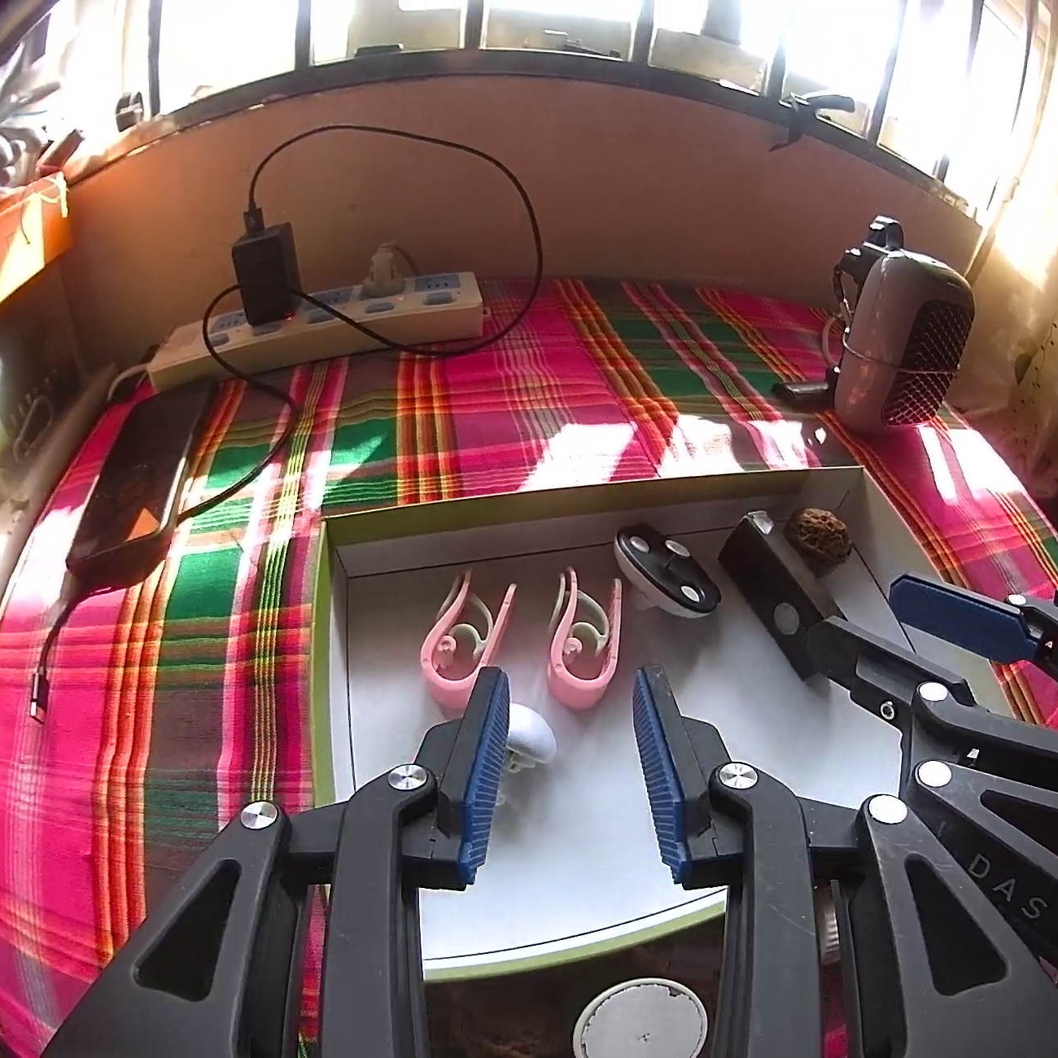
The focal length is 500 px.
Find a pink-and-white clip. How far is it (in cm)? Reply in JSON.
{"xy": [579, 644], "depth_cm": 16.1}
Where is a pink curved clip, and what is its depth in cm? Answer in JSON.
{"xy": [439, 648], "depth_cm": 15.4}
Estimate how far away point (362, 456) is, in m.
0.232
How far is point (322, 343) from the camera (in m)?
0.285
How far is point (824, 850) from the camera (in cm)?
6.2
